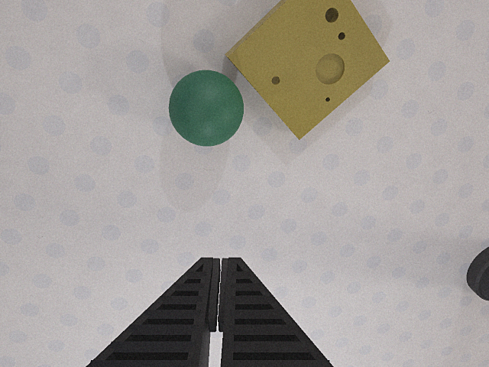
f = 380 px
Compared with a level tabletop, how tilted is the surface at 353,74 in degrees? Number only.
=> 0
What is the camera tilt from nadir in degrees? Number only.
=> 27
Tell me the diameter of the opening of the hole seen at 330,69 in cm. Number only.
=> 3
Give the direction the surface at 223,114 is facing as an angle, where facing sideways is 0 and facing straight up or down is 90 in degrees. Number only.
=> 68
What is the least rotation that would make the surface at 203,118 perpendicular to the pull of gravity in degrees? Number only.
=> 8
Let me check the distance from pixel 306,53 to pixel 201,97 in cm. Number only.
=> 11
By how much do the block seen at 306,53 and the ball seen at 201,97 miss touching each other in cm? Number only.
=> 1
